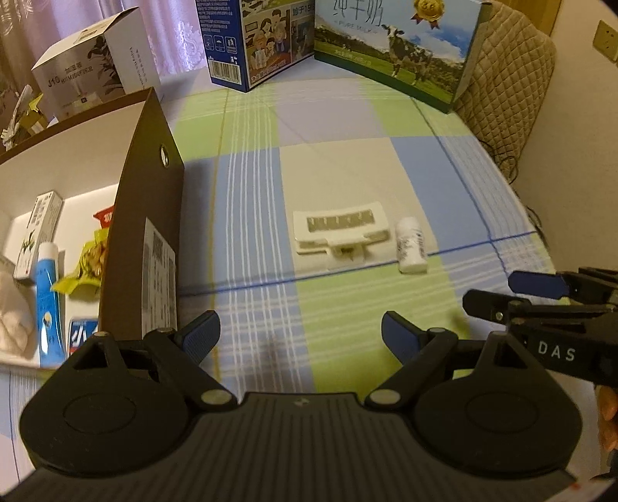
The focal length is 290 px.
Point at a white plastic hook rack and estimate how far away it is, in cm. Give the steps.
Location: (339, 231)
Edges: (295, 242), (389, 231)
Apparent size = sqrt((389 - 295)**2 + (242 - 231)**2) = 95 px
Physical size ~ 8.6 cm
Distance = focal length * physical size / apparent size = 290 * 8.6 / 95 = 26.3 cm
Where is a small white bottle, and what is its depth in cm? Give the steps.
Location: (410, 245)
Edges: (396, 247), (424, 244)
Apparent size = sqrt((424 - 396)**2 + (247 - 244)**2) = 28 px
Physical size ~ 2.5 cm
Distance = focal length * physical size / apparent size = 290 * 2.5 / 28 = 25.9 cm
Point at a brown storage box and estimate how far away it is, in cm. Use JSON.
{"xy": [151, 217], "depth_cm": 20.3}
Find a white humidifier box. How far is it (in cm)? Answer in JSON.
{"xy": [93, 65], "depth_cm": 23.4}
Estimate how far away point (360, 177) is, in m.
0.316
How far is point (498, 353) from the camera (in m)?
0.074
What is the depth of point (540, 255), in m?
0.265
